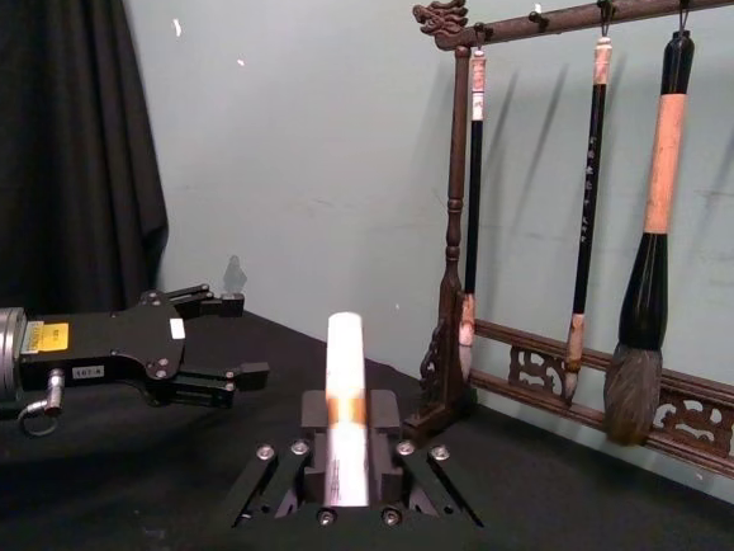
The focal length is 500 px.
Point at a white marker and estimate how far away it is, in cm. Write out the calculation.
Position in the image: (346, 461)
Endpoints: (327, 409), (365, 409)
Size in the image = 365 - 327 = 38 px
Actual size ≈ 1.2 cm
Distance from the camera = focal length * actual size / size in the image = 500 * 1.2 / 38 = 15.8 cm
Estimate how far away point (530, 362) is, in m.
0.39
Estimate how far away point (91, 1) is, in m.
0.86
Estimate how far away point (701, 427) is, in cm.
31.2
